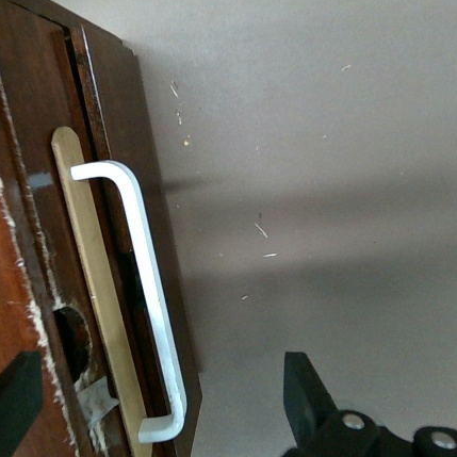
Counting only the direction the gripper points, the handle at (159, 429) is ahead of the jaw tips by 6.4 cm.
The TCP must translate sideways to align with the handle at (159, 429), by 0.7 cm left.
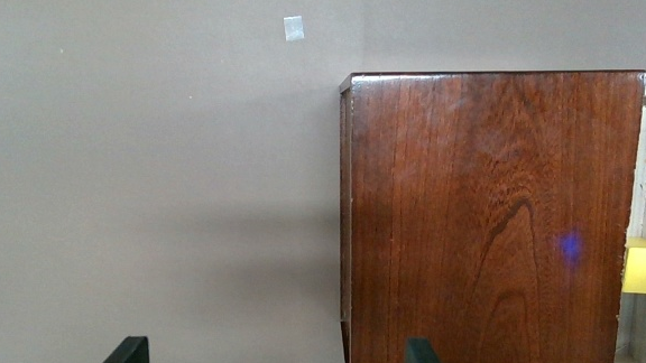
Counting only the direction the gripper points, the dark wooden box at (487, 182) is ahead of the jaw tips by 23.1 cm.
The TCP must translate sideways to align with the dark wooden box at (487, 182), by 17.4 cm right.
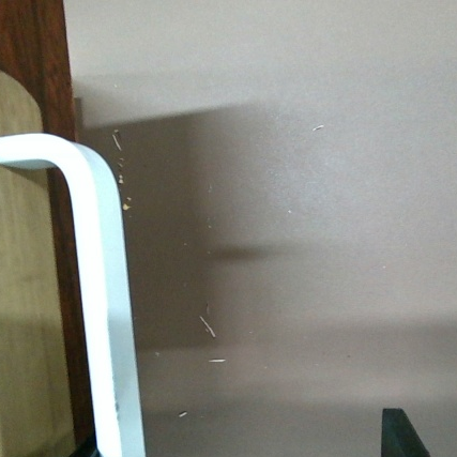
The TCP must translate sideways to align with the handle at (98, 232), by 4.1 cm left.
